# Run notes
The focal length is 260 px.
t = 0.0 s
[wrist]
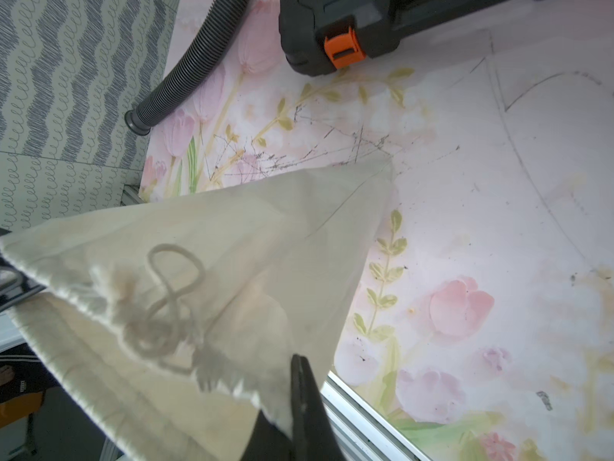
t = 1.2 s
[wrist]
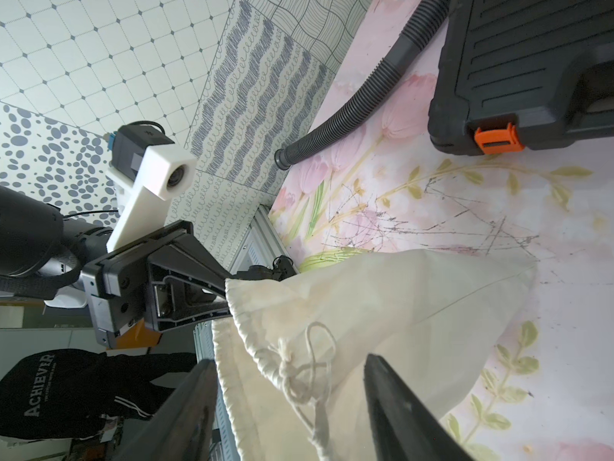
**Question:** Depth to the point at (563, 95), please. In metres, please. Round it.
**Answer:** 0.25

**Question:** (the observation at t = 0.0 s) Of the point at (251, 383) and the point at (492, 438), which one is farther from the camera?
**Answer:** point at (492, 438)

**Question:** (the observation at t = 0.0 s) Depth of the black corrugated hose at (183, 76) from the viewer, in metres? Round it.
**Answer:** 0.44

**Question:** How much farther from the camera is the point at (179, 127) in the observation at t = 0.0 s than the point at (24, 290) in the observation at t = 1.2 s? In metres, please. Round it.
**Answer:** 0.30

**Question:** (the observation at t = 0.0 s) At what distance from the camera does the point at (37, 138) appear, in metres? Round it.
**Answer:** 0.45

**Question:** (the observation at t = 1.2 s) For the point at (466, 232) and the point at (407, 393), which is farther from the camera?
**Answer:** point at (466, 232)

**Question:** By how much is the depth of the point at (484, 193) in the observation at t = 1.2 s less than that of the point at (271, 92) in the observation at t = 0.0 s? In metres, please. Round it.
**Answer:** 0.06

